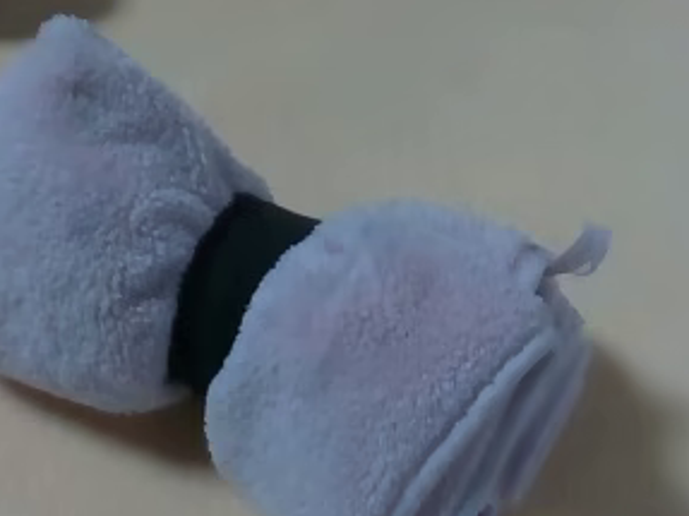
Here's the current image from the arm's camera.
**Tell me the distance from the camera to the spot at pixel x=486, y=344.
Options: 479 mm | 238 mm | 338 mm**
338 mm

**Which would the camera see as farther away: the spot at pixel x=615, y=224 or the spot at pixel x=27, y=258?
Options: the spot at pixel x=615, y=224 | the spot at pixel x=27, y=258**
the spot at pixel x=615, y=224

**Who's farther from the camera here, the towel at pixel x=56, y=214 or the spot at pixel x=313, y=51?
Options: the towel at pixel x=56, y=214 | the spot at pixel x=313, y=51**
the spot at pixel x=313, y=51

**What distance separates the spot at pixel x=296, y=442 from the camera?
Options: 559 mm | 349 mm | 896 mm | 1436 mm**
349 mm

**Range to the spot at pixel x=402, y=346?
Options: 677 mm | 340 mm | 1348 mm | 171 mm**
340 mm

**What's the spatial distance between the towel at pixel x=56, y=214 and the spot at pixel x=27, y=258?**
14 mm

